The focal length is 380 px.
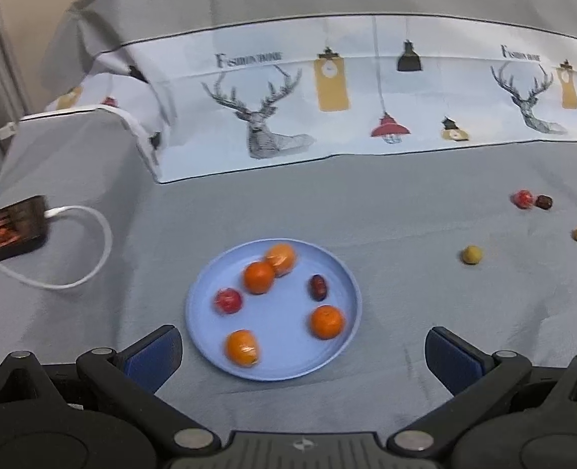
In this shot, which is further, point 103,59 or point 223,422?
point 103,59

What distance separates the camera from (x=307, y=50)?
25.99 inches

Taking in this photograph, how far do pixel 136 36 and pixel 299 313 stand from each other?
22.76 inches

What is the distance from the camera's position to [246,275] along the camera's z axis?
438mm

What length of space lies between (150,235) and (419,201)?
41.4cm

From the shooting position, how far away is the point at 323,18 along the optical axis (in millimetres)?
630

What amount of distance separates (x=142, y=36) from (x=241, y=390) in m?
0.626

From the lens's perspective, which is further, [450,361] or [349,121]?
[349,121]

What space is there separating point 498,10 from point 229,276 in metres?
0.766

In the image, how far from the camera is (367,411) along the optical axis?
1.100 ft

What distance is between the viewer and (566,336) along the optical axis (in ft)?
1.161

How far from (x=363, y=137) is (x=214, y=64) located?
1.042ft

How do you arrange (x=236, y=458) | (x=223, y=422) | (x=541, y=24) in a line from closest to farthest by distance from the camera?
(x=236, y=458), (x=223, y=422), (x=541, y=24)

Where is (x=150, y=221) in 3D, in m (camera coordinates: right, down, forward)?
(-0.215, -0.021, 0.555)

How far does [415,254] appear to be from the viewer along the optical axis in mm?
479

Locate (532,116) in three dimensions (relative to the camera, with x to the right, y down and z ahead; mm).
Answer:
(557, -275, 697)

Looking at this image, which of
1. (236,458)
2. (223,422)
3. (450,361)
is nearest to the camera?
(236,458)

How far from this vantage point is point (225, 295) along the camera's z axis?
421 millimetres

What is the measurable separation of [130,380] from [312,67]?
69.8 centimetres

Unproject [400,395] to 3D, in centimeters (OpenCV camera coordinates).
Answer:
(11.2, 16.3, 34.3)

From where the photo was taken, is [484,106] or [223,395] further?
[484,106]

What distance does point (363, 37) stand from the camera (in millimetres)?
648

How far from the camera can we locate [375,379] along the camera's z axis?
14.14 inches
